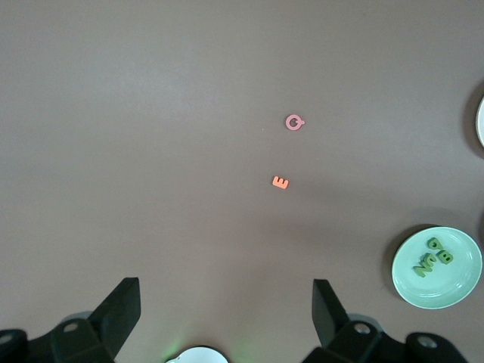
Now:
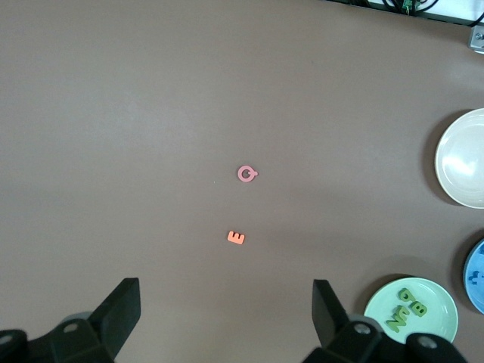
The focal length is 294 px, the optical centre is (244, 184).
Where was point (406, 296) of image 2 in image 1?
[434, 245]
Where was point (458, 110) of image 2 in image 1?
out of view
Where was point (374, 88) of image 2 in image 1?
[423, 43]
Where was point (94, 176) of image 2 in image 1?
[152, 119]
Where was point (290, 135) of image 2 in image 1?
[337, 87]
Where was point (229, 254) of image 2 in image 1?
[273, 198]
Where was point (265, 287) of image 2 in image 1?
[304, 230]
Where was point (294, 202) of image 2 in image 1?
[337, 151]
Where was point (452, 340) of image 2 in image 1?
[474, 286]
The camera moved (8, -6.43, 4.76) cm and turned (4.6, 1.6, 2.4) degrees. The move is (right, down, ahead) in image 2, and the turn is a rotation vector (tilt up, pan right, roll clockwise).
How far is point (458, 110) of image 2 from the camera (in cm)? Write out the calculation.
Match in image 1: out of view, so can't triangulate
Estimated depth ≈ 58.4 cm
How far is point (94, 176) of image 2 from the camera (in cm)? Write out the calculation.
Match in image 1: (152, 119)
Lens distortion: small
With the camera's turn undone = (152, 119) rotated by (-4.6, -1.6, -2.4) degrees = (142, 147)
Shift in x = 142 - 94 = 48 px
Pixels from centre = 142 - 244 = -102 px
Depth = (focal length · move right - pixels from centre · move ahead) / shift = (294 · 8 - (-102) · 4.76) / 48 = (2352 - (-485.52)) / 48 = 2837.52 / 48 = 59.1 cm
